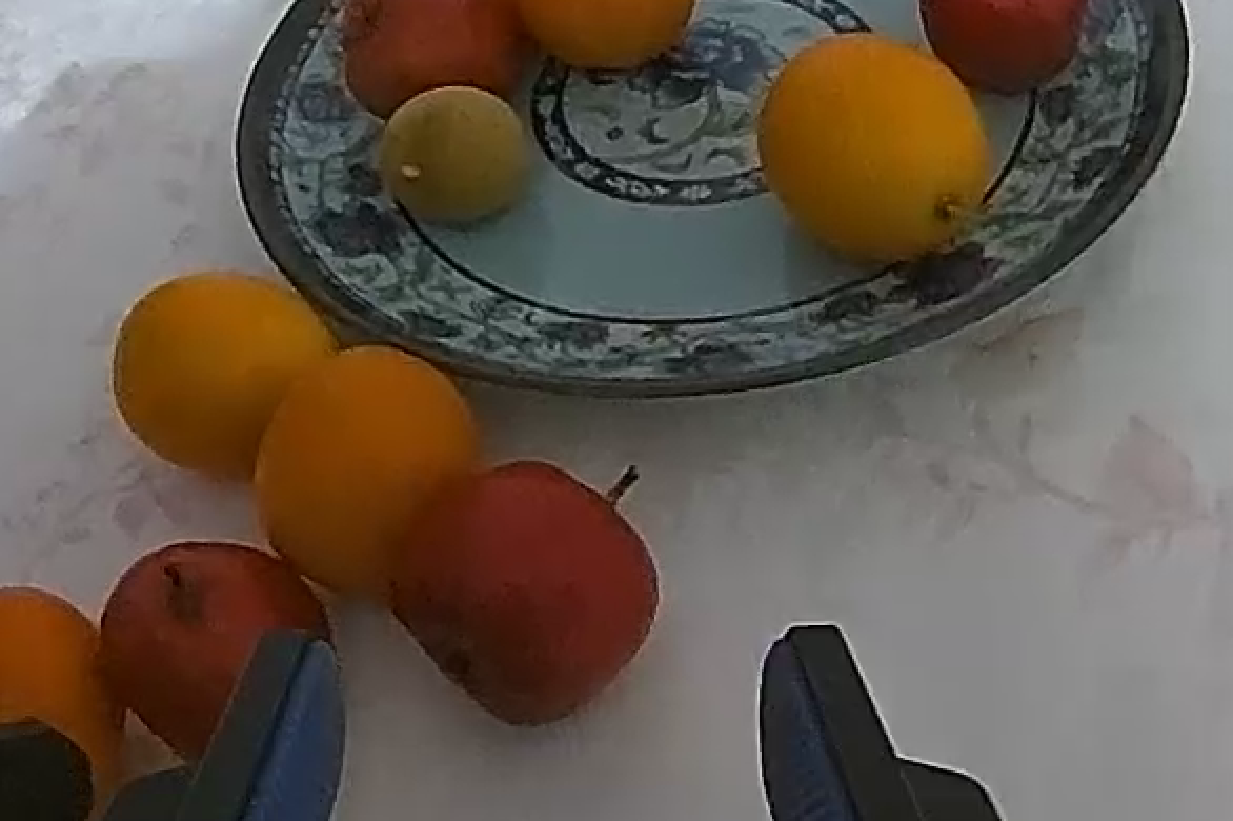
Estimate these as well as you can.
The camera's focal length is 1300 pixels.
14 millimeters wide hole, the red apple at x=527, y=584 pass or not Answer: nope
